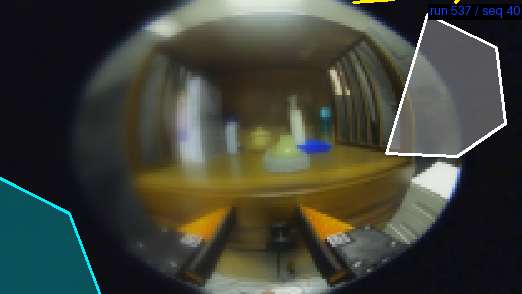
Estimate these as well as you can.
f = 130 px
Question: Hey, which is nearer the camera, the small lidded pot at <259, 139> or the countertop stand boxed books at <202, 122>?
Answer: The countertop stand boxed books is nearer.

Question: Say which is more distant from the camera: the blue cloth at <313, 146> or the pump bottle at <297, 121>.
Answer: The pump bottle, it's more distant.

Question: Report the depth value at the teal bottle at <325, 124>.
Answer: Roughly 380 millimeters from the viewpoint.

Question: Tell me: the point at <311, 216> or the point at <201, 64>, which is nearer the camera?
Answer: The point at <311, 216> is nearer.

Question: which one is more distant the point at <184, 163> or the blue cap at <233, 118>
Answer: the blue cap at <233, 118>

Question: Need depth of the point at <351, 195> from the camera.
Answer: I'd say 140 millimeters.

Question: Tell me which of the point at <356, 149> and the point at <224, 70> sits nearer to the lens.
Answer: The point at <356, 149>, by the look of it.

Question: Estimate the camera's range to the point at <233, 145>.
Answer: Close to 364 millimeters.

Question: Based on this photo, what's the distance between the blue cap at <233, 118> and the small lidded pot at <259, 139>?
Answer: Roughly 103 millimeters.

